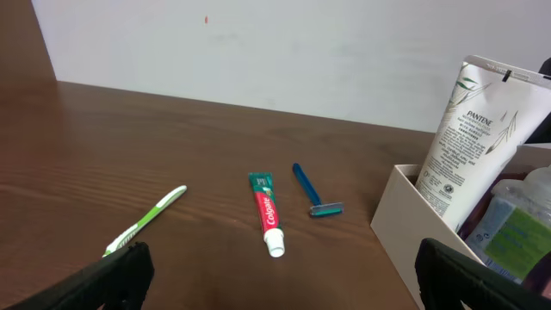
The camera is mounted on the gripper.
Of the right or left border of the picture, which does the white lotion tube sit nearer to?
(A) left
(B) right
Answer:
(B) right
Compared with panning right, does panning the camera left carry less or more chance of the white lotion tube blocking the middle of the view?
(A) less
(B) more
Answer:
(A) less
